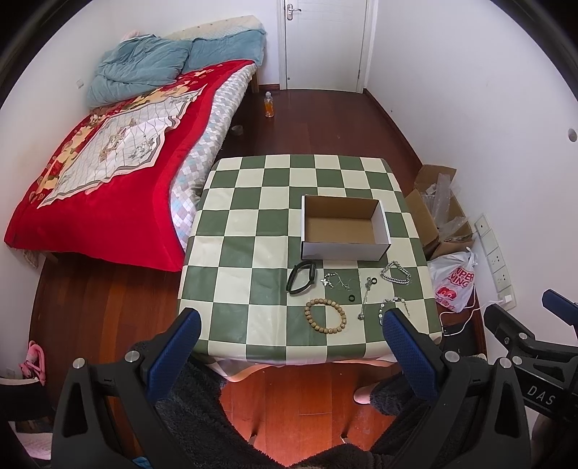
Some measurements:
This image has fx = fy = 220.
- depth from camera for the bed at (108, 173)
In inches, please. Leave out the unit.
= 23.9
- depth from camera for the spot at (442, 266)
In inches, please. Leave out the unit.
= 30.9
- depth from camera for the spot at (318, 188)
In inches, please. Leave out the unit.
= 22.9
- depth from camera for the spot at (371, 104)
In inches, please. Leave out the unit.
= 73.5
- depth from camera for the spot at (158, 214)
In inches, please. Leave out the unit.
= 21.3
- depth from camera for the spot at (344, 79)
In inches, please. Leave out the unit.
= 74.4
